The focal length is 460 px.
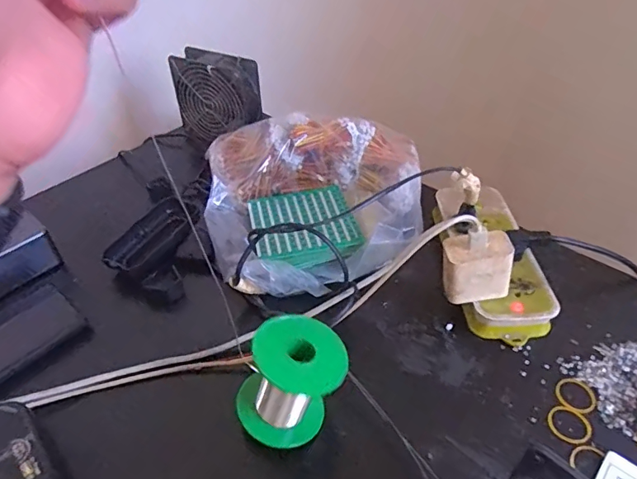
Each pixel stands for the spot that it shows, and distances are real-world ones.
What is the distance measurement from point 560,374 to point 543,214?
2.275 feet

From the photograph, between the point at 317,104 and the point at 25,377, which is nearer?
the point at 25,377

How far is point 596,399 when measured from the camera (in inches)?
15.08

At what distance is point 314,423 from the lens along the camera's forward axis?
0.364m

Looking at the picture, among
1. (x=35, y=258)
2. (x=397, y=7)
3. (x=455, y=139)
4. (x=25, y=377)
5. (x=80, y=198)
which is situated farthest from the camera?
(x=455, y=139)

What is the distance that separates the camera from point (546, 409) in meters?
0.379

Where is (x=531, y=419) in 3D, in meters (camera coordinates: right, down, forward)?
(0.171, 0.145, 0.373)

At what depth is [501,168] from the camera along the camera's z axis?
1.037m

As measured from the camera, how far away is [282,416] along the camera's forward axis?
35.9 cm

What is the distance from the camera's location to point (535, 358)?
41.5cm

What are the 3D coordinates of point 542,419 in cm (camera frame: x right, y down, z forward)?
(18.0, 14.4, 37.3)

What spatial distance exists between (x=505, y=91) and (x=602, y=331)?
0.694 metres

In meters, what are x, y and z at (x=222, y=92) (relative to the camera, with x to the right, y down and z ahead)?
(-0.126, -0.192, 0.607)

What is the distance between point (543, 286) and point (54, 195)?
1.883 ft

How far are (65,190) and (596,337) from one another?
0.623 metres

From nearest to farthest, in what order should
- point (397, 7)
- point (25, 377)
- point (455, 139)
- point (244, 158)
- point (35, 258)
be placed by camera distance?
point (25, 377) < point (35, 258) < point (244, 158) < point (397, 7) < point (455, 139)

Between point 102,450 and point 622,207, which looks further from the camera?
point 622,207

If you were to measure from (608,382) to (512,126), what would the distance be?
73.6 centimetres

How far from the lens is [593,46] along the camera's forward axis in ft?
3.006

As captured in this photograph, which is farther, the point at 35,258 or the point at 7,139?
the point at 35,258

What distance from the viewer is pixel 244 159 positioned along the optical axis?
53.3 centimetres

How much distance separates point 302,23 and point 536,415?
67.4 centimetres

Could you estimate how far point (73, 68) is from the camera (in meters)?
0.151
